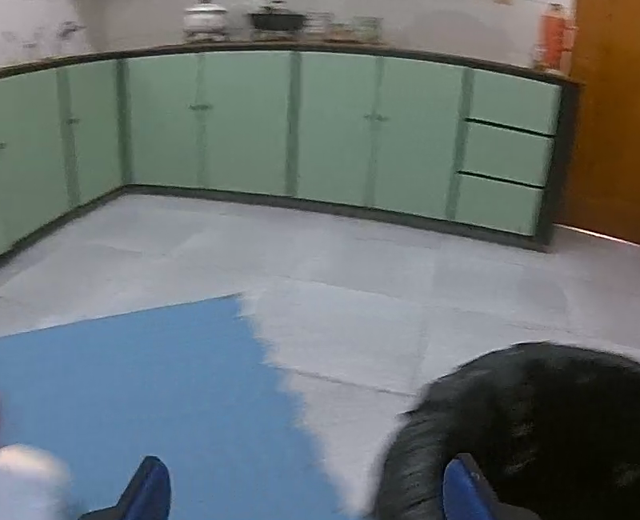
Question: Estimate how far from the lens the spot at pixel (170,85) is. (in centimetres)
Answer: About 217.0 centimetres from the camera.

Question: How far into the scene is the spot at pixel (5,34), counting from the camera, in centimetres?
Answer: About 190.7 centimetres from the camera.

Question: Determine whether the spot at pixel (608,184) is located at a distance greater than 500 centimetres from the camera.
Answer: No

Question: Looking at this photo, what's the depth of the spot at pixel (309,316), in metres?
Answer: Looks like 1.410 metres.

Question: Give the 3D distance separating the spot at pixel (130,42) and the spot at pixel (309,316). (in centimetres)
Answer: The distance is about 223.9 centimetres.

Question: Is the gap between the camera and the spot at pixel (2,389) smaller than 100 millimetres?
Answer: No

